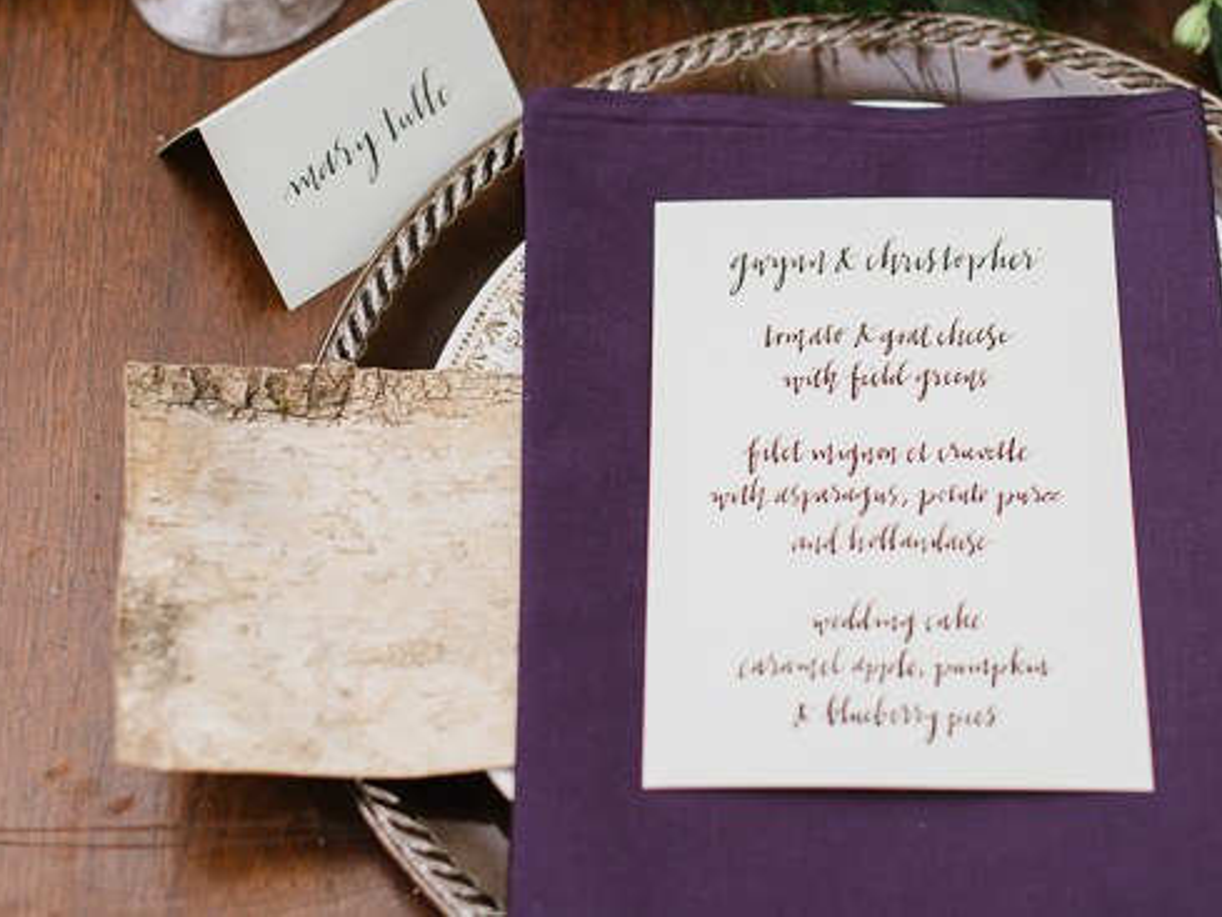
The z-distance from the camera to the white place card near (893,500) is 18.3 inches.
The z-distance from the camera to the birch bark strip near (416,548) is 17.8 inches.
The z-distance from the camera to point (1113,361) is 18.9 inches.
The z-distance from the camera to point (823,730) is 17.4 inches.
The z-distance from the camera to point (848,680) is 17.6 inches.
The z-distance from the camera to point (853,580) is 18.0 inches.
